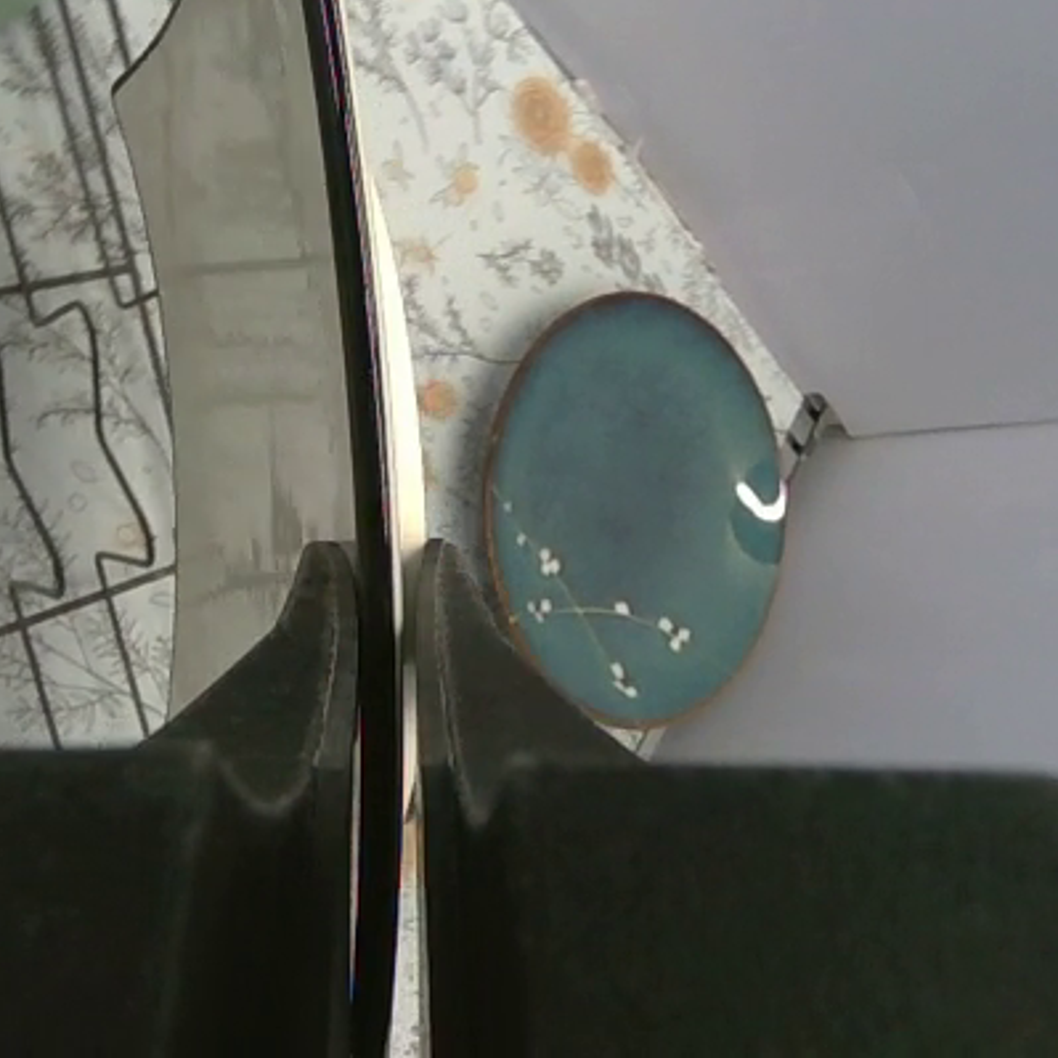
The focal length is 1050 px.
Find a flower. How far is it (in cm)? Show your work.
Location: (542, 117)
Endpoints: (542, 78), (542, 152)
Size in the image = 152 − 78 = 74 px
True size ≈ 3.9 cm
Distance = focal length × true size ÷ size in the image = 1050 × 3.9 ÷ 74 = 55.3 cm
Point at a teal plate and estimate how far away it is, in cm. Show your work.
Location: (635, 499)
Endpoints: (635, 295), (635, 727)
Size in the image = 727 − 295 = 432 px
True size ≈ 21.3 cm
Distance = focal length × true size ÷ size in the image = 1050 × 21.3 ÷ 432 = 51.8 cm
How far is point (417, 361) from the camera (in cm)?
47.6
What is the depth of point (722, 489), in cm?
56.1
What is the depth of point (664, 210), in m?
0.58
